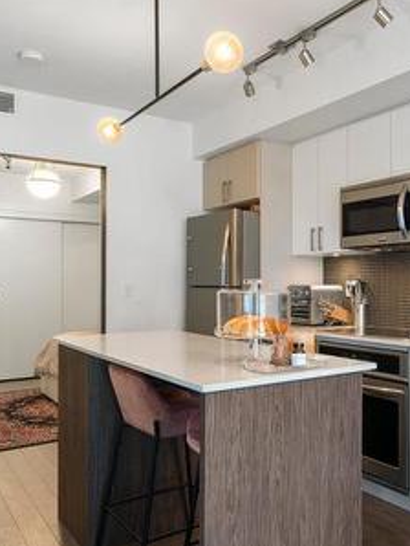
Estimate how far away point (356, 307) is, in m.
3.533
